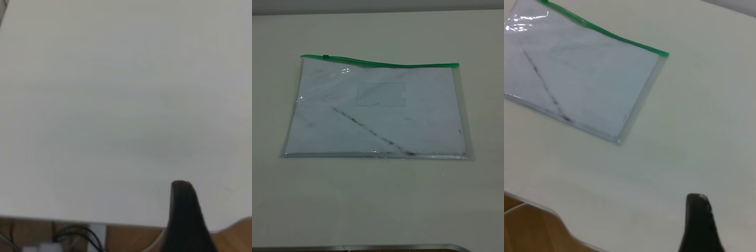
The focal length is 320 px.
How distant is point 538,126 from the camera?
21.21 inches

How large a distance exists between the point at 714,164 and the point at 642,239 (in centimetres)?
17.0

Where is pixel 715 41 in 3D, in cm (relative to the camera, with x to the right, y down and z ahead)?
(18.2, -17.9, 67.7)

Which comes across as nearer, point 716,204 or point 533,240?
point 716,204

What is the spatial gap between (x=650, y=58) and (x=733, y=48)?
7.22 inches

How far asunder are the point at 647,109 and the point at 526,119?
20.7cm

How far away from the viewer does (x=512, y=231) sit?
1.287 meters

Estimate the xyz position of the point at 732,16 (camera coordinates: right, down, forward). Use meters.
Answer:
(0.232, -0.249, 0.726)

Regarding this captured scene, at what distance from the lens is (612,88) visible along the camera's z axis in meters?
0.590

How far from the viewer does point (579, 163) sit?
508 mm

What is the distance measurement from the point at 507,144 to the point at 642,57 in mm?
300

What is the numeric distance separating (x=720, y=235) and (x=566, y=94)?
0.346 metres

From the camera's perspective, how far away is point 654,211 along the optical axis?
474 mm

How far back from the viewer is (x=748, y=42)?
683 millimetres

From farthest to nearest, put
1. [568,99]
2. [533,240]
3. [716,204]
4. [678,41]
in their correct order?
1. [533,240]
2. [678,41]
3. [568,99]
4. [716,204]

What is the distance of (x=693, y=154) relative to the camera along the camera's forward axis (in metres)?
0.530

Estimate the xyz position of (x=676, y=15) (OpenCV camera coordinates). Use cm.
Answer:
(10.5, -24.7, 71.4)

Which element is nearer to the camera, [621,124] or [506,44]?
[621,124]

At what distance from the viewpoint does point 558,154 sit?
51.3 cm

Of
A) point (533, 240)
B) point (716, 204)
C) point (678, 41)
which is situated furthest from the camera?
point (533, 240)

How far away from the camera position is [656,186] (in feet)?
1.623

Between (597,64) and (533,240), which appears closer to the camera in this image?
(597,64)
